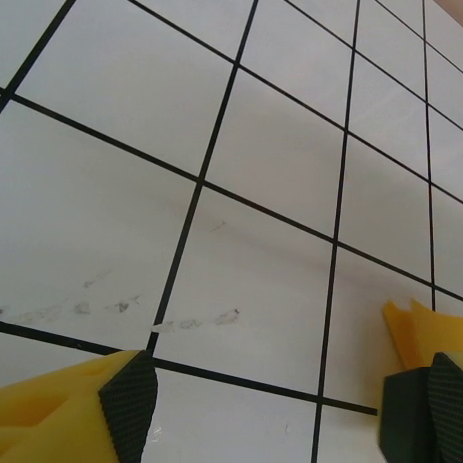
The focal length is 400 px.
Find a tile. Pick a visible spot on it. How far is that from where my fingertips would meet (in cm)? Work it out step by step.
Where the fingertips would meet: at (293, 369), depth ≈ 9.4 cm
Tile: at (72, 240), depth ≈ 17.9 cm
Ahead = object depth - fingertip depth = 17.9 - 9.4 = 8.5 cm
Right of the fingertips ≈ -9.9 cm
Down from the fingertips ≈ -2.7 cm
Straight-line distance = √(ahead² + right² + down²) = √(8.5² + (-9.9)² + (-2.7)²) = 13.3 cm
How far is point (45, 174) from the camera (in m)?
0.182
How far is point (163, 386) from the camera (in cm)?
18.0
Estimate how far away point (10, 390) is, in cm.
7.1
